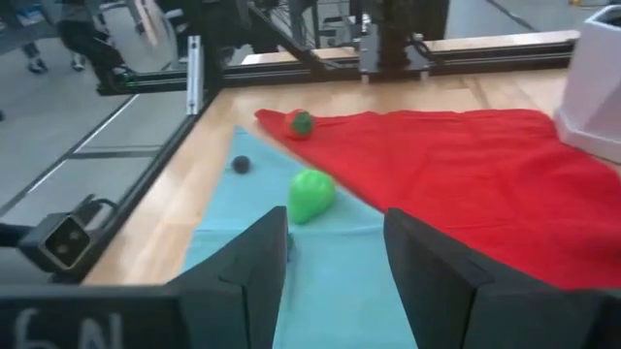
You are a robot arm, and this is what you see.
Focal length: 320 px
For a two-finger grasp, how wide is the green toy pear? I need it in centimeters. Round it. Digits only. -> 5
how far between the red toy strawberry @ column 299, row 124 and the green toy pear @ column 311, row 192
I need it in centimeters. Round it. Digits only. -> 15
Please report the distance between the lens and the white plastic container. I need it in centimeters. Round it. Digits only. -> 36
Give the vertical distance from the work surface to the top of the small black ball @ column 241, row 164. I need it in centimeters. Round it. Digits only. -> 2
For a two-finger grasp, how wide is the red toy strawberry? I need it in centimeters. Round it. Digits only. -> 4
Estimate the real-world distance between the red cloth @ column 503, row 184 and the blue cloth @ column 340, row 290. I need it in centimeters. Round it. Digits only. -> 22
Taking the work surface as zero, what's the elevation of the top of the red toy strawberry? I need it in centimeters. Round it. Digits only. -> 4
